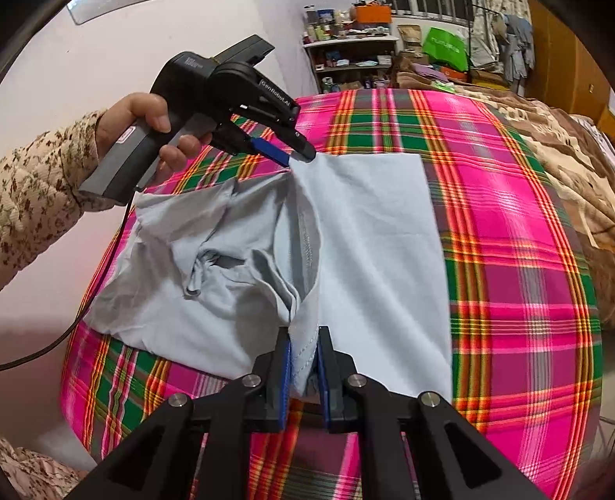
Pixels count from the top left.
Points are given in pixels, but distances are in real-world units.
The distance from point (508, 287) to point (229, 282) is 258 millimetres.
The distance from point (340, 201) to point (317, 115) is 263 millimetres.
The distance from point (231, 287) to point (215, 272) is 25 millimetres.
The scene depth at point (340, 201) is 232 millimetres.
